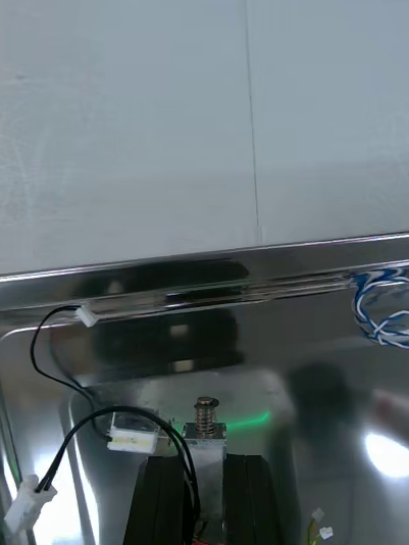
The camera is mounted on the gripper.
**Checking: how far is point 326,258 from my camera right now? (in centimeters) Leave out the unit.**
15.0

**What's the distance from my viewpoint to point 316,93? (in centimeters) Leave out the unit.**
16.7

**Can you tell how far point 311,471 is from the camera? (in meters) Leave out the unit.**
0.200

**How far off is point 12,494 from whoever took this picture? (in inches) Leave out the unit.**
7.2

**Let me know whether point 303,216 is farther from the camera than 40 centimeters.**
No

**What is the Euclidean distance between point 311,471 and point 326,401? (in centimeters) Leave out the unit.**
3.9

